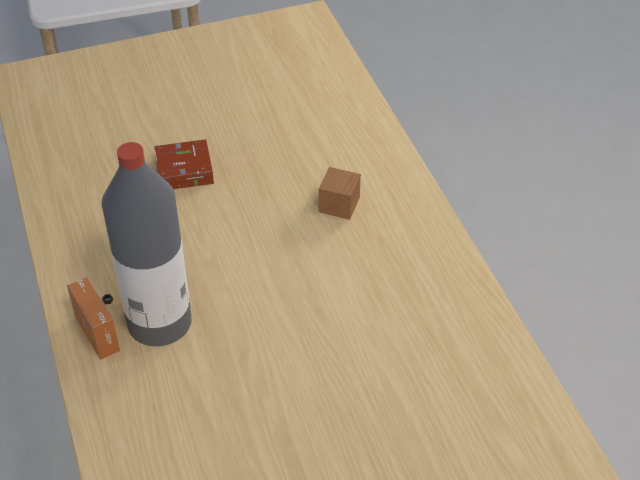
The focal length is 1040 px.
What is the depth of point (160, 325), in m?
1.36
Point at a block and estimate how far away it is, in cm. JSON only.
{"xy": [339, 193], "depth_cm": 152.3}
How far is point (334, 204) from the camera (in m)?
1.54
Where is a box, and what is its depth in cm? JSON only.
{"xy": [185, 164], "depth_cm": 159.6}
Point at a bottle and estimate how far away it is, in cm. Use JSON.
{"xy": [147, 250], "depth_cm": 125.6}
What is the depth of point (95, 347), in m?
1.37
